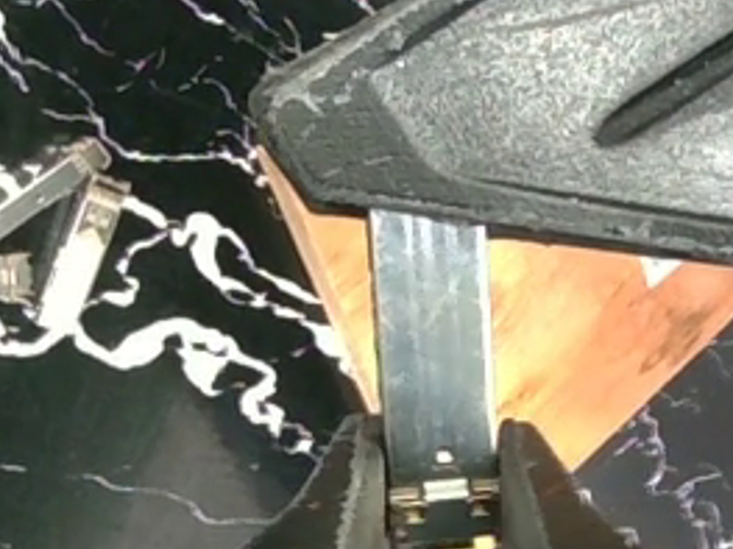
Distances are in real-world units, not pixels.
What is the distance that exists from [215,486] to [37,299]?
0.11m

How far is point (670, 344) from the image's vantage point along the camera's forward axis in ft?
1.91

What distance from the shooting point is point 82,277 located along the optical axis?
1.264 feet

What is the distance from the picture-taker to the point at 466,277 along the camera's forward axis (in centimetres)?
13.0

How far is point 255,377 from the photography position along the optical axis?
0.44 metres

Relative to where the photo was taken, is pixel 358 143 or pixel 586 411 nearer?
pixel 358 143

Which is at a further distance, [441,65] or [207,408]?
[207,408]

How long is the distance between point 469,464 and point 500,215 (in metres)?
0.03

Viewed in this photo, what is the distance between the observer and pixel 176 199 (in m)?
0.41

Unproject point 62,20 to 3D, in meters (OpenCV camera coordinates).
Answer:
(-0.102, -0.085, 0.380)

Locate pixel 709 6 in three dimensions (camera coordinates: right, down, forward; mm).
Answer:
(38, -29, 118)

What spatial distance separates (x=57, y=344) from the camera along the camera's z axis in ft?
1.28

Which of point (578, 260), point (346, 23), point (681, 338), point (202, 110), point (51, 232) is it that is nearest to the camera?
point (51, 232)

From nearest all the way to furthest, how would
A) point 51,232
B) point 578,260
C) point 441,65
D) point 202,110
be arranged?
point 441,65 → point 51,232 → point 202,110 → point 578,260

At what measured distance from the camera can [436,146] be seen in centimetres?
12.0

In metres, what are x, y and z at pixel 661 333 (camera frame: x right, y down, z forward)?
(0.158, 0.031, 0.574)

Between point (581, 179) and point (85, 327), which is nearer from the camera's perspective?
point (581, 179)

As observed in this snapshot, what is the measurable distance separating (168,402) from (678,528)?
34.5cm

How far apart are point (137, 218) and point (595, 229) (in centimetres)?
30.3

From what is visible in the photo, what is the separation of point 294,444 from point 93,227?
0.418 ft

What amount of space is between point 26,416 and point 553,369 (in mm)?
251

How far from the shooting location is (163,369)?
16.32 inches

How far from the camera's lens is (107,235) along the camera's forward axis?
0.39m
